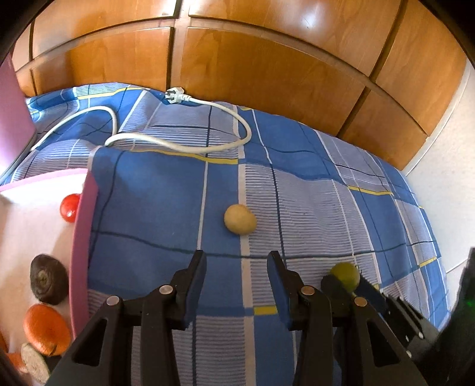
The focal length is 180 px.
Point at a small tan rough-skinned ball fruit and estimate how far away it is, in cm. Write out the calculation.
Pixel: (240, 220)
Edges: (227, 208), (251, 232)
Apparent size = √((251 - 227)² + (232 - 208)²) = 34 px
Real size ≈ 2.9 cm
Depth = focal length · real size / apparent size = 180 · 2.9 / 34 = 15.4 cm
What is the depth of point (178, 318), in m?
0.063
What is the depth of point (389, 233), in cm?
20.9
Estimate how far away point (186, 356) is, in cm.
9.2
